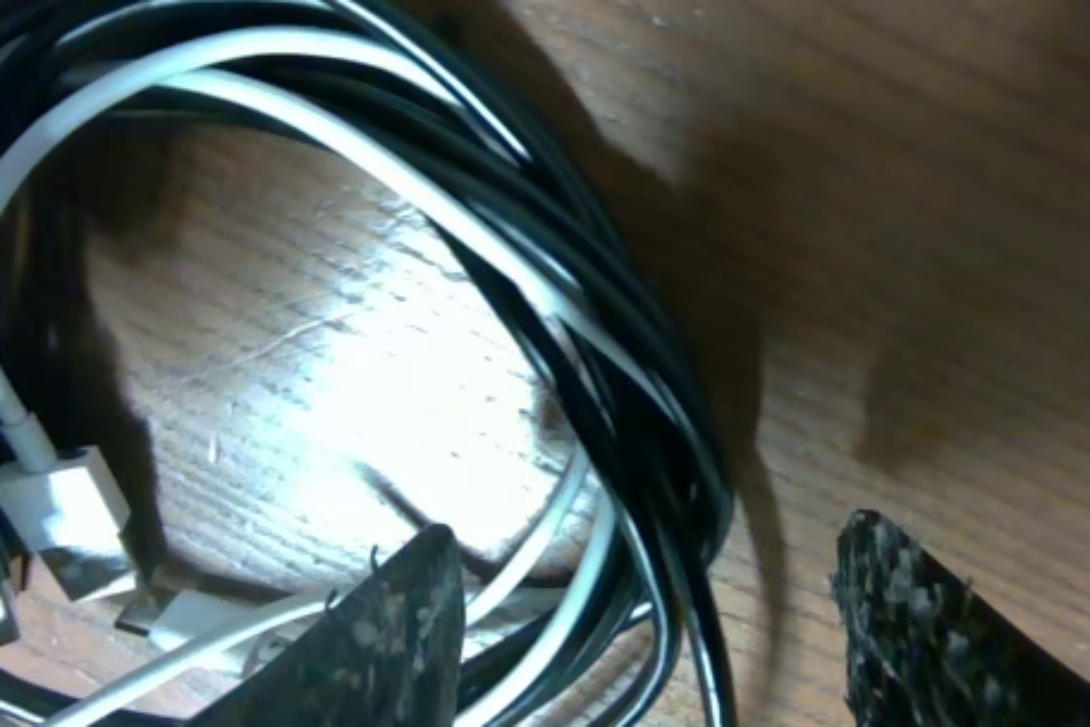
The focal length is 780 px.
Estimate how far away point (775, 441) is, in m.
0.110
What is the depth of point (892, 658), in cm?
8.6
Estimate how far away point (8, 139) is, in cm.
9.7
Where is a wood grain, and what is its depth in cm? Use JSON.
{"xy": [978, 130], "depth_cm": 9.5}
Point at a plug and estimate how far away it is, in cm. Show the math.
Location: (63, 505)
Edges: (27, 548), (124, 499)
Size in pixels = √((124 - 27)² + (548 - 499)²) = 109 px
Physical size ≈ 1.6 cm
Distance = focal length · physical size / size in pixels = 780 · 1.6 / 109 = 11.4 cm
